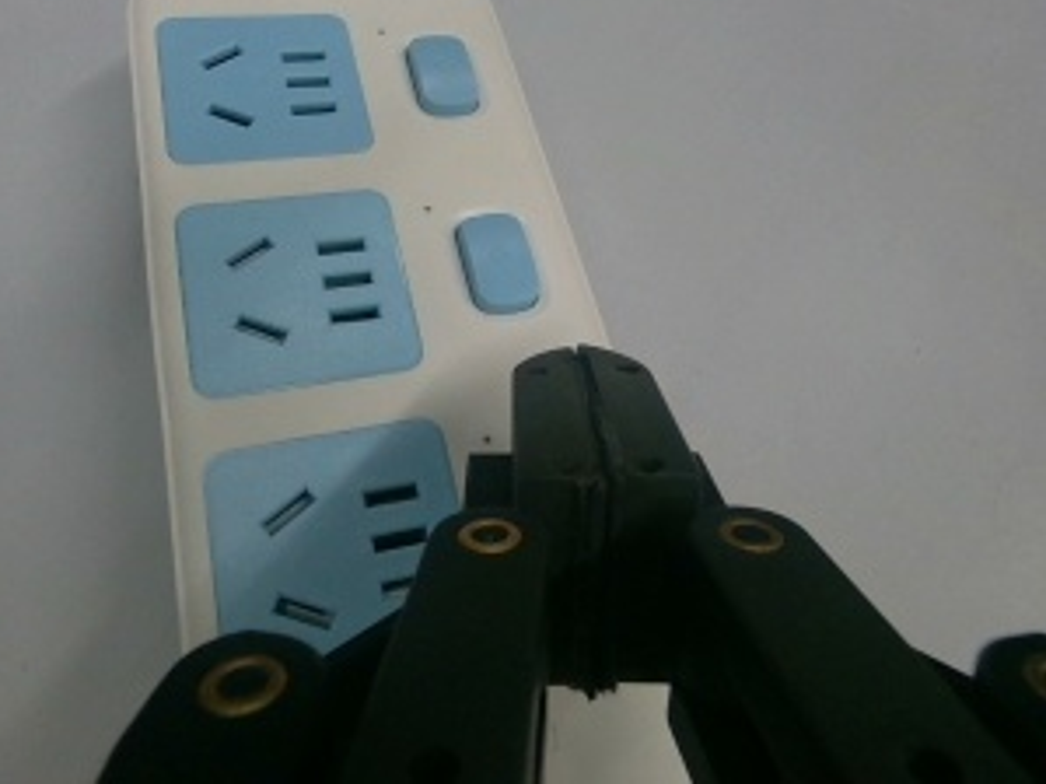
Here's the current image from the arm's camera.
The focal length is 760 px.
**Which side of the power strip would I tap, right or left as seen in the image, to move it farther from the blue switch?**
right

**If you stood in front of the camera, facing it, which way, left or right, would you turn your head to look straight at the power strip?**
right

